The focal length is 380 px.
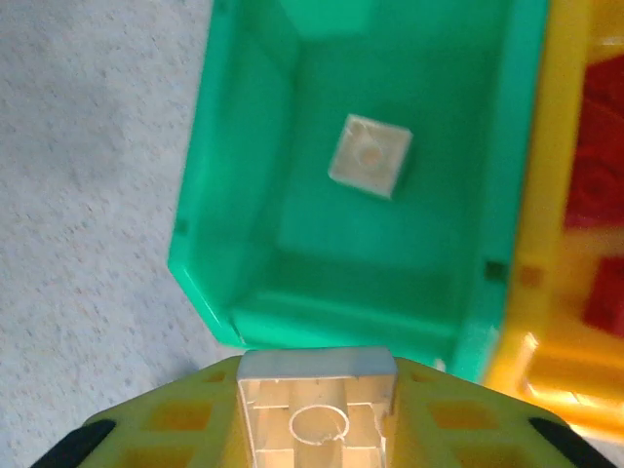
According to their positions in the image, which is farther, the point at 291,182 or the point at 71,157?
the point at 71,157

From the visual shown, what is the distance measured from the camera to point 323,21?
197mm

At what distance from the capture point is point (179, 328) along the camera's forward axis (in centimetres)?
23.7

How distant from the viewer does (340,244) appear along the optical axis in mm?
206

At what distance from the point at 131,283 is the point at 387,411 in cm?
22.1

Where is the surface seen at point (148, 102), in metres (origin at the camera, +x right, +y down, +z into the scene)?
(-0.112, -0.092, 0.258)

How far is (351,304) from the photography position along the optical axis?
201 millimetres

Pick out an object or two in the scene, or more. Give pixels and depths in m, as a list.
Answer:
- orange-yellow bin (546, 195): 0.109 m
- cream lego (318, 415): 0.079 m

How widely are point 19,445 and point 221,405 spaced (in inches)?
11.92

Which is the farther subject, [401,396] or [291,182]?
[291,182]

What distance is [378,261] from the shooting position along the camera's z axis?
0.20 metres

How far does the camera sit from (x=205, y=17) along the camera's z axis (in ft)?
0.82

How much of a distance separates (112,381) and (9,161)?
195mm

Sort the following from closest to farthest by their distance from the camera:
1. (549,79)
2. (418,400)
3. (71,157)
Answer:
(418,400) → (549,79) → (71,157)

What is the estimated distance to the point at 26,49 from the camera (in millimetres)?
301

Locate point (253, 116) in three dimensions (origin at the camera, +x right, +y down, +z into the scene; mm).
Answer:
(-28, -55, 174)

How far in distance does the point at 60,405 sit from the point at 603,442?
12.50 inches

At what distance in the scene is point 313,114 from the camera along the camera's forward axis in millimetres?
216
